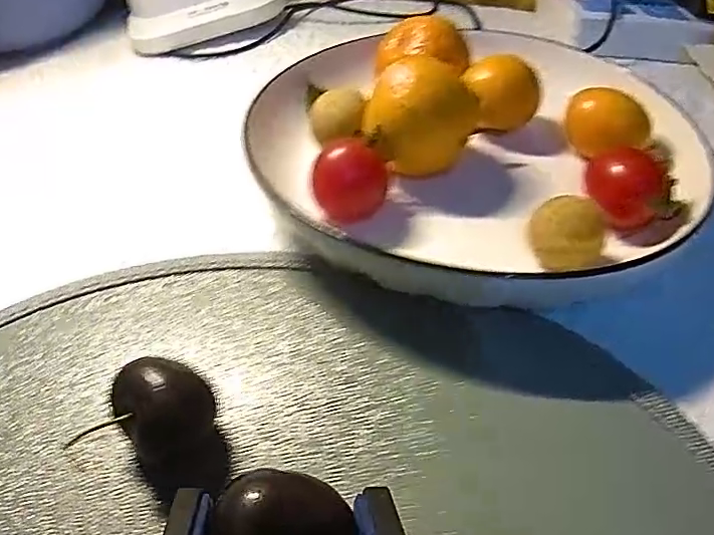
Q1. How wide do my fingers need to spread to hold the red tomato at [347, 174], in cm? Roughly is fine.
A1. Something like 3 centimetres.

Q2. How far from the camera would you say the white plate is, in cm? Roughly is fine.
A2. 20 centimetres or so.

